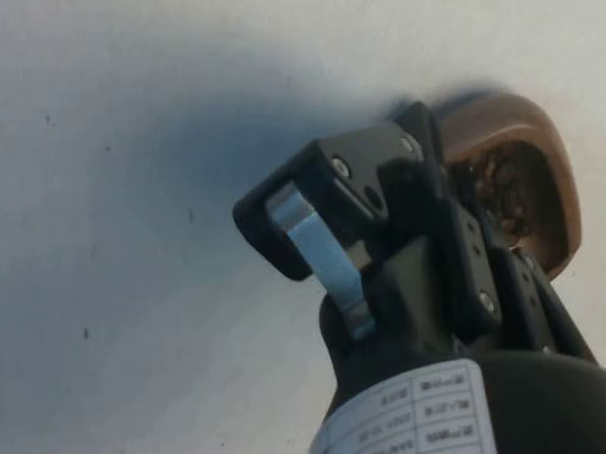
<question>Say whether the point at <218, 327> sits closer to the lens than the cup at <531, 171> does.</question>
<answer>no</answer>
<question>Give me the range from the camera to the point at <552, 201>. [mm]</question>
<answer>269 mm</answer>
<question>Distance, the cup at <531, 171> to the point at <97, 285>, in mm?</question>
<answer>165 mm</answer>
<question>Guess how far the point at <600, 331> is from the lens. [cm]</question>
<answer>35.4 cm</answer>
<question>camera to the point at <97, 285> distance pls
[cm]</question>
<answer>28.3 cm</answer>
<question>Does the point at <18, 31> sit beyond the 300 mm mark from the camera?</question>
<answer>no</answer>
